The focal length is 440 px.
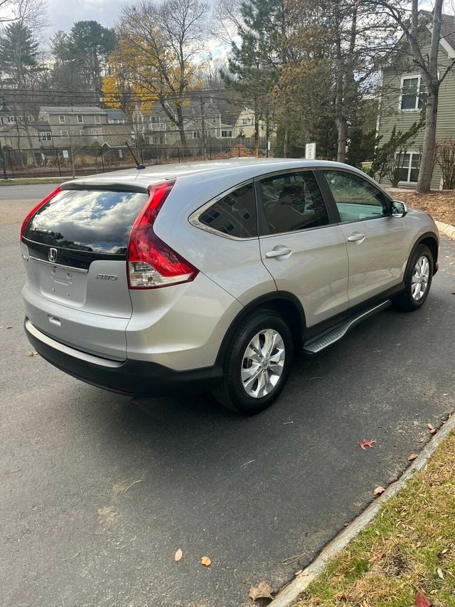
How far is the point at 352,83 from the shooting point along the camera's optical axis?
16.6m

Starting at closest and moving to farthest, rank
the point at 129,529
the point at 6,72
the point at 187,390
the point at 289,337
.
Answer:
the point at 129,529 → the point at 187,390 → the point at 289,337 → the point at 6,72

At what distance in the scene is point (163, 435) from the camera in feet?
10.2

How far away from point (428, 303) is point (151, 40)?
53.5 meters

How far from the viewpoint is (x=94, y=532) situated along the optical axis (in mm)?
2311

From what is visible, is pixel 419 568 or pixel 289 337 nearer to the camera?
pixel 419 568

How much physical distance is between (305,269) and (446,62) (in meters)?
24.4

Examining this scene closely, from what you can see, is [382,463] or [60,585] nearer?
[60,585]

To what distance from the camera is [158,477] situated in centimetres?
270

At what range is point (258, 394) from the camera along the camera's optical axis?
10.6 feet

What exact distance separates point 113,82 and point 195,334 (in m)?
60.8

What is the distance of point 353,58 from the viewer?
1511cm

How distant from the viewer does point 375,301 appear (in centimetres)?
434

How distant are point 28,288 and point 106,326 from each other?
1.11 metres

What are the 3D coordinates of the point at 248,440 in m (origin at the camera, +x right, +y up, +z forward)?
(0.14, -0.94, 3.02)

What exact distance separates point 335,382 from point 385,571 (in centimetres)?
192

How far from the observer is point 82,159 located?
4619 cm

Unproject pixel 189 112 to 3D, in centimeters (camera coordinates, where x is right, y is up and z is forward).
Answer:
(-536, 2685, 6178)

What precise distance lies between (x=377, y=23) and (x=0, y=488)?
56.4 ft

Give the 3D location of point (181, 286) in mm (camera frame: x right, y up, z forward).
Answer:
(-270, 101, 2586)

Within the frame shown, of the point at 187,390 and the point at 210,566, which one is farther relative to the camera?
the point at 187,390

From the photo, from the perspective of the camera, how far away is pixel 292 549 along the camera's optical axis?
2150 millimetres

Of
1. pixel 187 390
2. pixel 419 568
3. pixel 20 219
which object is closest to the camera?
pixel 419 568
